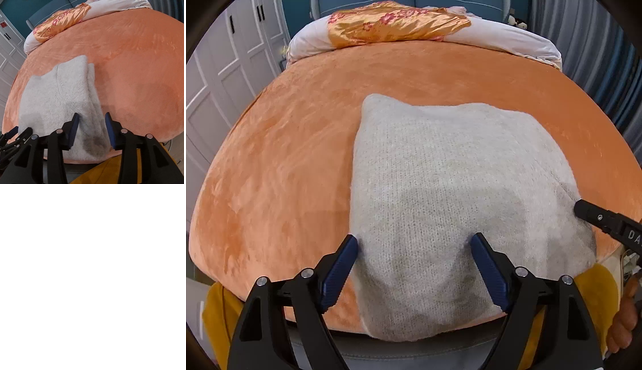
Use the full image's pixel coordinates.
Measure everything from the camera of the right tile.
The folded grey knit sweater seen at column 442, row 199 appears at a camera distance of 12.9 cm.
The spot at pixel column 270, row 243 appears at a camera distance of 17.4 cm.
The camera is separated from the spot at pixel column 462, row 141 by 16.2 cm.
